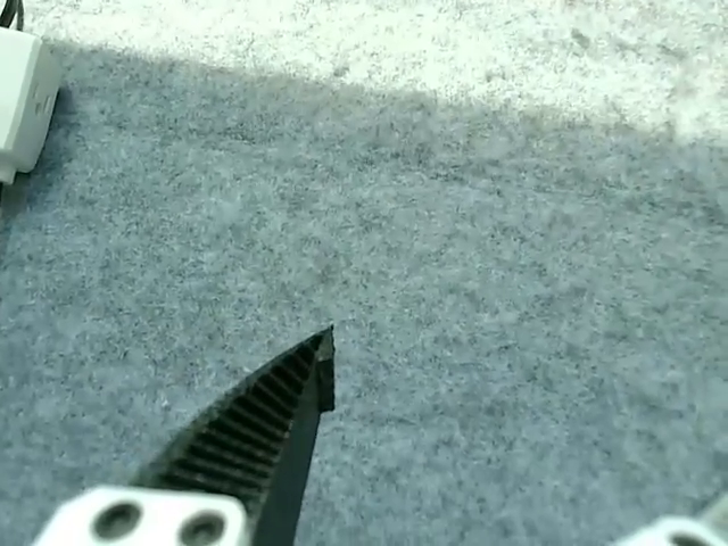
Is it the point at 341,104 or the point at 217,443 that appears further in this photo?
the point at 341,104

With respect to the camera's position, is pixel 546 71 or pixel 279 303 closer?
pixel 279 303

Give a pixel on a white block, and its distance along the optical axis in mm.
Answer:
(23,102), 187 mm

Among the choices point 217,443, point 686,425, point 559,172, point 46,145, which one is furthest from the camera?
point 46,145

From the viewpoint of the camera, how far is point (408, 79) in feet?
0.68

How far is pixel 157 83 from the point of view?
8.56 inches

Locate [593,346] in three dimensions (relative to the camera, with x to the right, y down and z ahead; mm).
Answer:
(75, 24, 169)

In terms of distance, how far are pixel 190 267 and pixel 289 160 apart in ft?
0.18

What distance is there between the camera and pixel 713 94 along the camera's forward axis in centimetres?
19.5

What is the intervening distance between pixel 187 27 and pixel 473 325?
17.8cm

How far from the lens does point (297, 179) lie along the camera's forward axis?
7.78 inches

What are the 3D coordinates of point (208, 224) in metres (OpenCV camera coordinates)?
(-0.058, -0.019, 0.194)

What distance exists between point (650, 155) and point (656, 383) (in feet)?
0.27

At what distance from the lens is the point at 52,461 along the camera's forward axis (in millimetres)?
171

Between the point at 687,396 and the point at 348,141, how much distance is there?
0.15 metres

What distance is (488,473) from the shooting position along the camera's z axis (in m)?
0.16

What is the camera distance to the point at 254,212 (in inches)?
7.65

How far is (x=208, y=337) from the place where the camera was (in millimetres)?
180
